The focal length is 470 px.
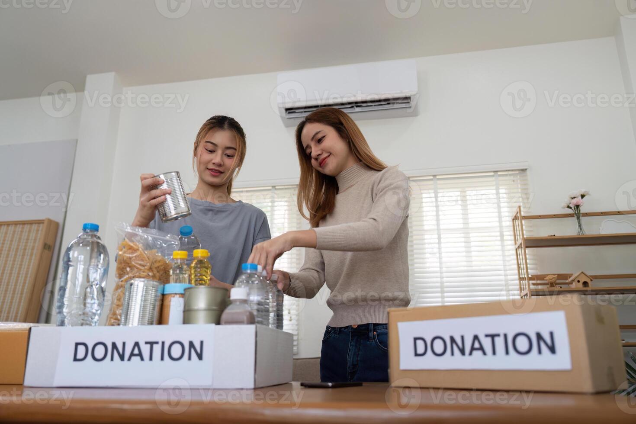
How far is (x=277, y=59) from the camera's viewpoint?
10.5 ft

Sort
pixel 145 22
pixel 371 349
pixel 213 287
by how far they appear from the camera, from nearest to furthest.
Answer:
pixel 213 287, pixel 371 349, pixel 145 22

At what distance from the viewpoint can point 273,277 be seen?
1.06m

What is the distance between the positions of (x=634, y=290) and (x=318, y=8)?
91.7 inches

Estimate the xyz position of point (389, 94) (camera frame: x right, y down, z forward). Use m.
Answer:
(0.45, -0.74, 2.97)

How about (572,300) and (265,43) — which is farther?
(265,43)

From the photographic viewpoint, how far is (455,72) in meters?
3.13

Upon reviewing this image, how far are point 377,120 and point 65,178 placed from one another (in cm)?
223

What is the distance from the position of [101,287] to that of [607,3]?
3.05 m

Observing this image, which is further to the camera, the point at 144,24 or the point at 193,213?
the point at 144,24

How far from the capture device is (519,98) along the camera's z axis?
3008 millimetres

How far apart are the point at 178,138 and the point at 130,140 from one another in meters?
0.37

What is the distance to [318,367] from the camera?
173cm

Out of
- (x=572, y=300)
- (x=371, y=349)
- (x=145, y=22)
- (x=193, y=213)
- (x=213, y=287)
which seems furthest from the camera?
(x=145, y=22)

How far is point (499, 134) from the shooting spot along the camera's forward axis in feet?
9.73

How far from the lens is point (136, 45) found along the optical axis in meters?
3.07

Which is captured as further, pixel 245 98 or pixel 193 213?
pixel 245 98

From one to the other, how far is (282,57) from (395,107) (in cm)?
84

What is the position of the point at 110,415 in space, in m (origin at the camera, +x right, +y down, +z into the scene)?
(-0.22, 0.21, 0.50)

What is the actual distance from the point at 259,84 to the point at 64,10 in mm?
1252

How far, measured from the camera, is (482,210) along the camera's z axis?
9.54 ft

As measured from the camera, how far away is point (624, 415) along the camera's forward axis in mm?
423

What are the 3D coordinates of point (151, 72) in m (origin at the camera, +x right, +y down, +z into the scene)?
(-1.19, -1.00, 3.38)
